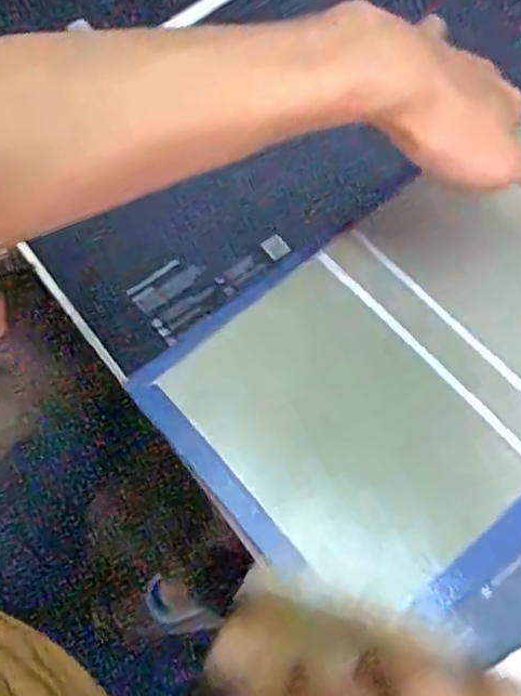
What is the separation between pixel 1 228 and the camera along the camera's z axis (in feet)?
0.872

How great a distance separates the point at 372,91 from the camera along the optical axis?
276 mm

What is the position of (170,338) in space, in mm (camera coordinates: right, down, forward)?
(-52, -5, 373)

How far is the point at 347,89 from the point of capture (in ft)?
0.895

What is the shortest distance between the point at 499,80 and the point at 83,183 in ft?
0.705

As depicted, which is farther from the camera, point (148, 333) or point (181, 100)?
point (148, 333)

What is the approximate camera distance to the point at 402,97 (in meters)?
0.281

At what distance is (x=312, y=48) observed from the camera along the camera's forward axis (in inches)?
10.53

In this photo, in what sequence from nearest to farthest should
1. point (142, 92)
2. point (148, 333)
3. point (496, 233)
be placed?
point (142, 92) → point (148, 333) → point (496, 233)

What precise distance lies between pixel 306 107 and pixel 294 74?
0.049 ft

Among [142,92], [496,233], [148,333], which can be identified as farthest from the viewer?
[496,233]

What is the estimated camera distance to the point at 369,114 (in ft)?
0.932

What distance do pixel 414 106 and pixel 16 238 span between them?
7.02 inches

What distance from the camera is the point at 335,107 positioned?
0.280 m

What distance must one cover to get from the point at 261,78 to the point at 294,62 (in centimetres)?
1.5

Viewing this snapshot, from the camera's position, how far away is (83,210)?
28.0cm

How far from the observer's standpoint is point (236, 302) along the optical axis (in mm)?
381

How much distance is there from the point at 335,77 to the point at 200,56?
0.055 meters

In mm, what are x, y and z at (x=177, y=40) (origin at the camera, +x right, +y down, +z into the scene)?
(-32, -119, 259)

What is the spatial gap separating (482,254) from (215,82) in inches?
9.24

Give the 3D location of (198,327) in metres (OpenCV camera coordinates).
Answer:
(-0.036, -0.012, 0.376)

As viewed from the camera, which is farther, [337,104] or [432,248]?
[432,248]

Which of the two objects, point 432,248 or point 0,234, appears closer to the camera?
point 0,234
